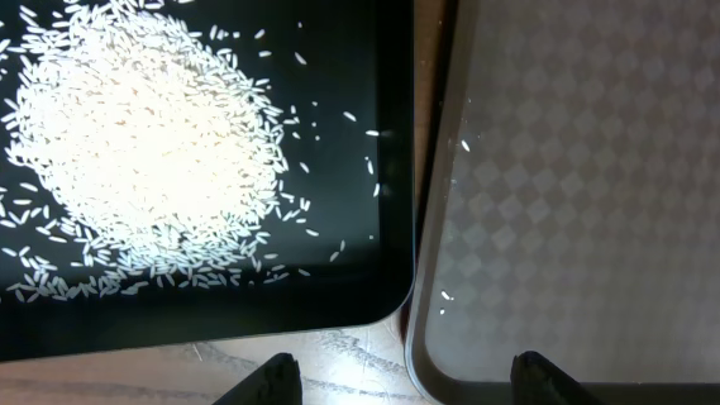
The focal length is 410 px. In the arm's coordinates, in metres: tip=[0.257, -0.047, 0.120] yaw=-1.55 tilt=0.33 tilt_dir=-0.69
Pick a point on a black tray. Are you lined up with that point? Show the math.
Black tray: pixel (353, 42)
Where the gripper would land: (348, 242)
Gap right in the image: about 0.004 m
Gap up in the image: about 0.099 m
Image right, in the arm's axes = (cos(yaw), sin(yaw)) = (cos(-1.55), sin(-1.55)) = (0.021, -1.000)
Image up, in the arm's axes = (-sin(yaw), cos(yaw)) = (1.000, 0.021)
Move = gap right * image right + gap up * image up = 0.004 * (0.021, -1.000) + 0.099 * (1.000, 0.021) = (0.099, -0.002) m
New position = tip + move = (0.257, -0.047) + (0.099, -0.002) = (0.356, -0.049) m
Distance to move = sqrt(0.099^2 + (-0.002)^2) = 0.099 m
Lined up (within 0.02 m)? 0.099 >= 0.02, so no
